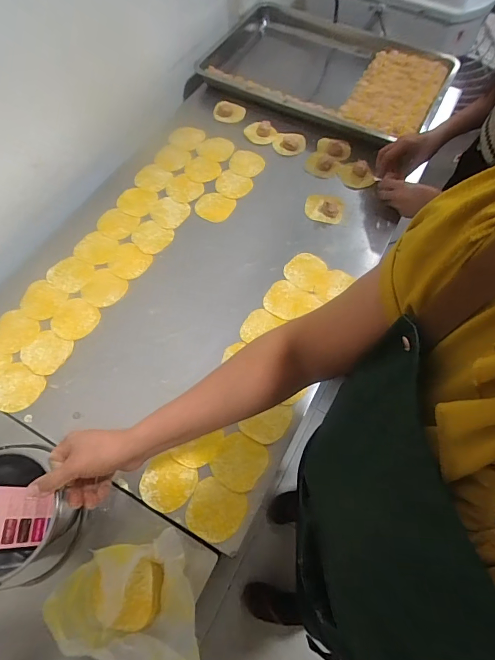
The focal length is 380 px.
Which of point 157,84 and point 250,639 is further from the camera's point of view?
point 250,639

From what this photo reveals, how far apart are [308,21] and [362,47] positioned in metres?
0.176

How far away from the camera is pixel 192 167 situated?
0.854 metres

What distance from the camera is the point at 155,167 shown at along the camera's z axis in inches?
32.98

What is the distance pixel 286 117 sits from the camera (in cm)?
89.7

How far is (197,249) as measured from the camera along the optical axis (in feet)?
2.439

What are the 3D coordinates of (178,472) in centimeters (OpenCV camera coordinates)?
(-10.3, 21.2, 56.3)

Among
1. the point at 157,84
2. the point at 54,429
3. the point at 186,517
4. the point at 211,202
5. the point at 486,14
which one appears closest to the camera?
the point at 186,517

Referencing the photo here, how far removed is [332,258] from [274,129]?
1.208ft

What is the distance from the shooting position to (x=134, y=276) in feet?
2.373

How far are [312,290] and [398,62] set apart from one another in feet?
2.191

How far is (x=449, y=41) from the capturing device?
1018 mm

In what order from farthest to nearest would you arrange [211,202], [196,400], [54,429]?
[211,202]
[54,429]
[196,400]

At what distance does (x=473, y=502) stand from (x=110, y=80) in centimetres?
101.3

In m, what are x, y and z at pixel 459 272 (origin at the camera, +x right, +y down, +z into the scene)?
(0.132, -0.036, 0.234)

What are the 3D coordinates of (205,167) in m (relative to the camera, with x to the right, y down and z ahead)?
(-0.094, -0.366, 0.848)

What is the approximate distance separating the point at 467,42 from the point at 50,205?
3.917ft

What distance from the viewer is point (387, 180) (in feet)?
2.490

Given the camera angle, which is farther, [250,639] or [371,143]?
[250,639]

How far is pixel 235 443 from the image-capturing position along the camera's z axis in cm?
58.3

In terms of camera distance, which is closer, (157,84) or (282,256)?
(282,256)

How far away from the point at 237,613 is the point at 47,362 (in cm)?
111.6

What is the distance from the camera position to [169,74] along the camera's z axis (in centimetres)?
88.9
